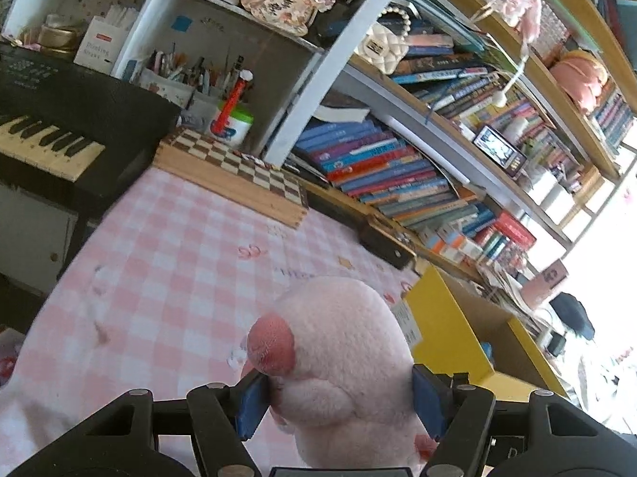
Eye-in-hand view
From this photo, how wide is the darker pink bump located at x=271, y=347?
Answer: 1.7 cm
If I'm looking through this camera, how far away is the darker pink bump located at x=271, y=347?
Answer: 11.8 cm
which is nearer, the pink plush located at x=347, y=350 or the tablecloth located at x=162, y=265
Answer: the pink plush
